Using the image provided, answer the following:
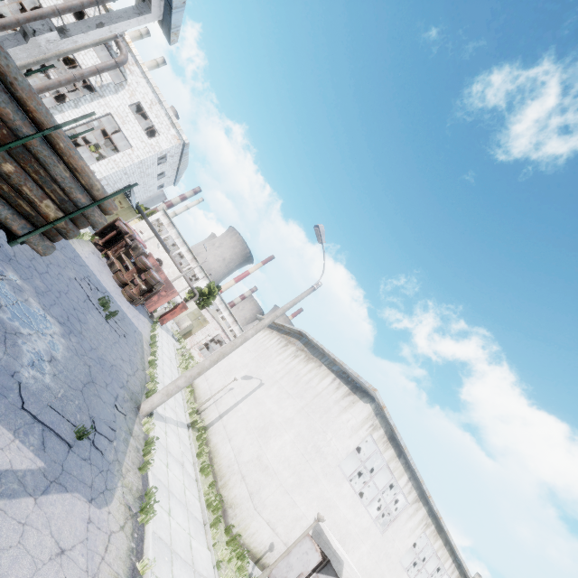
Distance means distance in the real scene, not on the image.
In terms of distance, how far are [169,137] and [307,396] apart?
24377 millimetres

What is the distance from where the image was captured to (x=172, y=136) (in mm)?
25484

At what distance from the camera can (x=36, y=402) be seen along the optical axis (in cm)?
612

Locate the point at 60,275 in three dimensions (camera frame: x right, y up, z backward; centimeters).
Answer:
(-964, 55, -1216)

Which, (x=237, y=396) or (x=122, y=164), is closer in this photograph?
(x=237, y=396)

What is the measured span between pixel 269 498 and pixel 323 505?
2869 millimetres

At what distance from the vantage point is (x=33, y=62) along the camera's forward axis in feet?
48.6

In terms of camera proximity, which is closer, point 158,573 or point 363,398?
point 158,573

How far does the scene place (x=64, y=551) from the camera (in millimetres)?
4637

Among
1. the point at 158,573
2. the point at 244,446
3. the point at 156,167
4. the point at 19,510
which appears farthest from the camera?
the point at 156,167

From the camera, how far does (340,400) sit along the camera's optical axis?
14.2 metres

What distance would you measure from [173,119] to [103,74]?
5703mm

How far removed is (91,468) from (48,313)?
5.28 metres

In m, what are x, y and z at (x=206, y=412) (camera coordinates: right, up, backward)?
(-5.39, -8.04, -18.86)

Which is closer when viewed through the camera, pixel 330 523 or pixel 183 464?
pixel 183 464

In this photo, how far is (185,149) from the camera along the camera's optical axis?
90.4ft

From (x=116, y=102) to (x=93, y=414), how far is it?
25.9m

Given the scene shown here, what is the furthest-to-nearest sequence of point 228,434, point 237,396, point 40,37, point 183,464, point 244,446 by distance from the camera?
1. point 237,396
2. point 228,434
3. point 244,446
4. point 183,464
5. point 40,37

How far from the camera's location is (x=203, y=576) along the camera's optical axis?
7.75 metres

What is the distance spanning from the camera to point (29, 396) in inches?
238

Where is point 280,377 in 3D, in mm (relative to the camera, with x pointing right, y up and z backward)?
(-543, -5575, -18297)

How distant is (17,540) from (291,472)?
9.70 metres

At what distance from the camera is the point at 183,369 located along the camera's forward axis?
22391 millimetres
